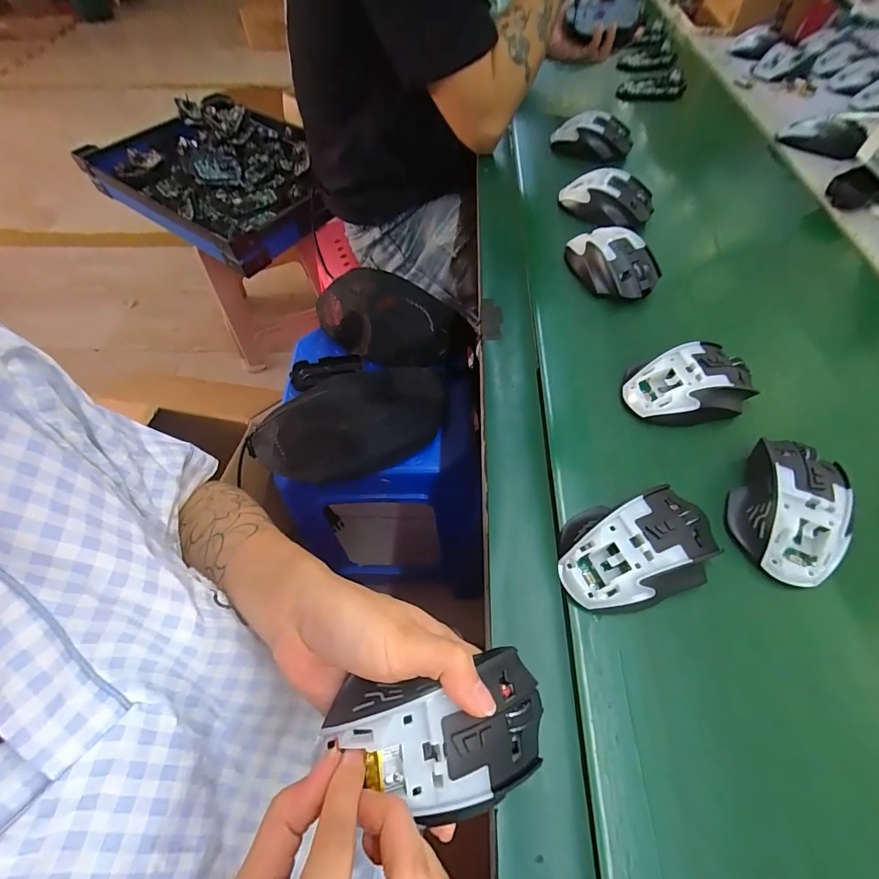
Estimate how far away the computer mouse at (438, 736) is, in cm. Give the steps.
Opposite edges: (321, 737), (539, 737)
Physical span ≈ 10.7 cm
Span in pixels = 539 - 321 = 218 px
Focal length ≈ 410 px
Depth = focal length * physical span / span in pixels = 410 * 10.7 / 218 = 20.1 cm
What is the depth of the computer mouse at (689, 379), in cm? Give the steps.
Opposite edges: (621, 397), (751, 374)
Physical span ≈ 11.7 cm
Span in pixels = sqrt((751 - 621)^2 + (397 - 374)^2) = 132 px
Depth = focal length * physical span / span in pixels = 410 * 11.7 / 132 = 36.3 cm
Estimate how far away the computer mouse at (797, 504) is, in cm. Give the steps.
Opposite edges: (788, 441), (789, 586)
Physical span ≈ 10.8 cm
Span in pixels = sqrt((789 - 788)^2 + (586 - 441)^2) = 145 px
Depth = focal length * physical span / span in pixels = 410 * 10.8 / 145 = 30.5 cm
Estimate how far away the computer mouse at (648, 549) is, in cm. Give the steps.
Opposite edges: (559, 580), (711, 528)
Physical span ≈ 11.3 cm
Span in pixels = sqrt((711 - 559)^2 + (580 - 528)^2) = 161 px
Depth = focal length * physical span / span in pixels = 410 * 11.3 / 161 = 28.8 cm
